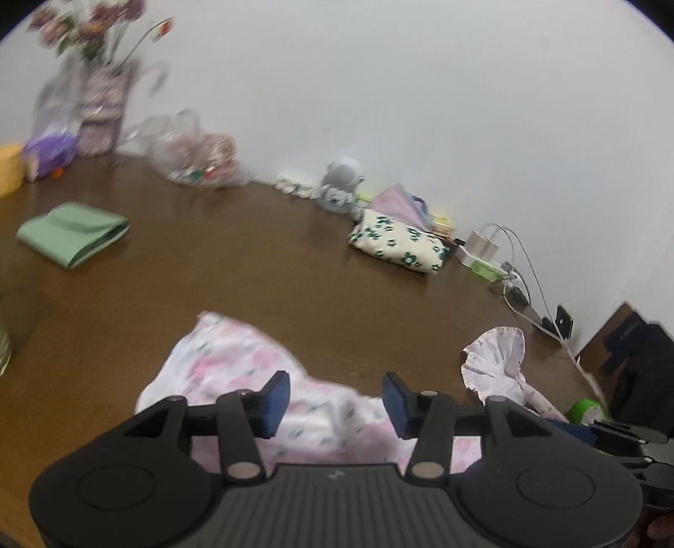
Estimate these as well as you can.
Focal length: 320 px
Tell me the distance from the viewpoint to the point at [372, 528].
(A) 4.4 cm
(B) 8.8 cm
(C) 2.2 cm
A

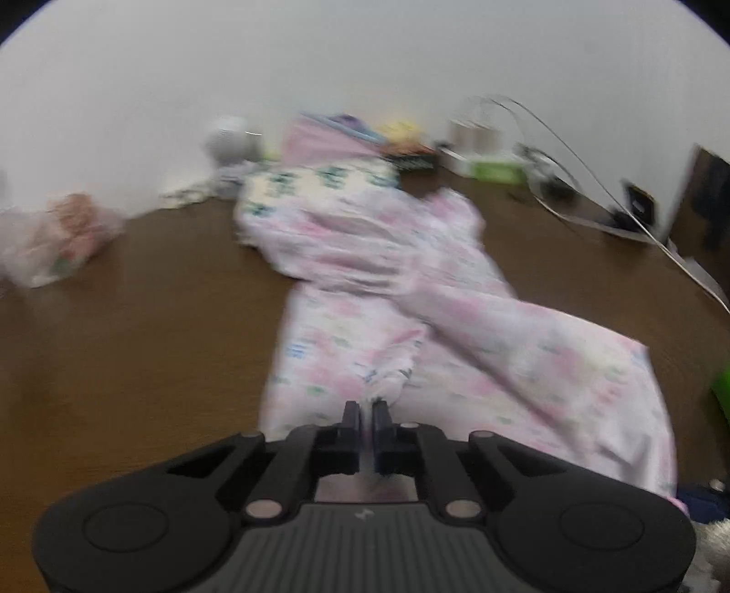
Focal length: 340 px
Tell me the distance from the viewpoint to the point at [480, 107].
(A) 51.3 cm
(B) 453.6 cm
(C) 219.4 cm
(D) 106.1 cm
A

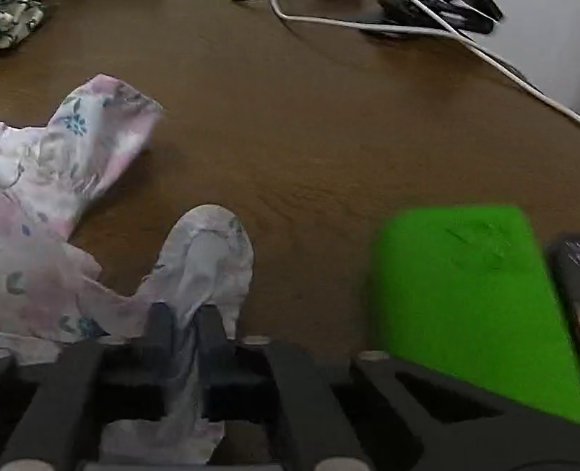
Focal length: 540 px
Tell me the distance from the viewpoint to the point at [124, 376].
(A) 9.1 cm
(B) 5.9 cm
A

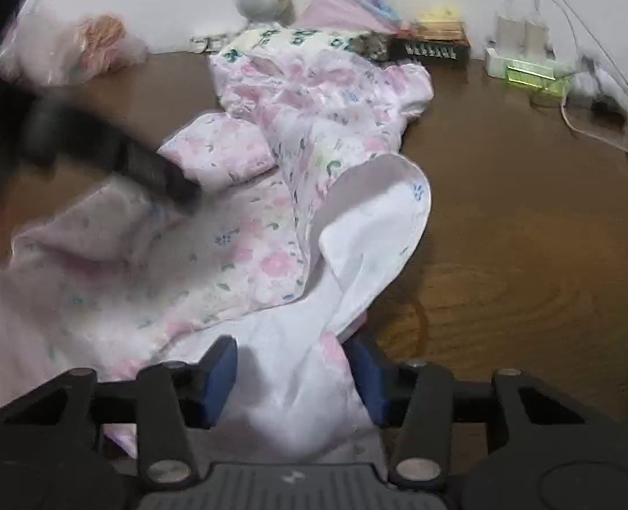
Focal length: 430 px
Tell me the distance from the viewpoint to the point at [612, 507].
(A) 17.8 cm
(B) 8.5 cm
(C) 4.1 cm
C

